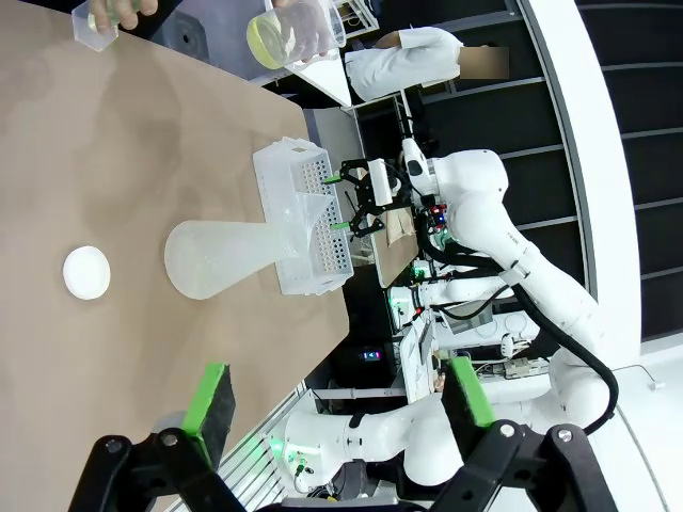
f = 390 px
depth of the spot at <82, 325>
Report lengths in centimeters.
31.8 centimeters
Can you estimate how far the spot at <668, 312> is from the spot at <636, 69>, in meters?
3.042 meters
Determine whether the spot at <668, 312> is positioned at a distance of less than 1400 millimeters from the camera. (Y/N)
N
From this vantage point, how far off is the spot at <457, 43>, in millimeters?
2018 millimeters
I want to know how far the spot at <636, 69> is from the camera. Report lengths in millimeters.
3239 millimeters
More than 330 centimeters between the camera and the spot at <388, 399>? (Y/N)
N
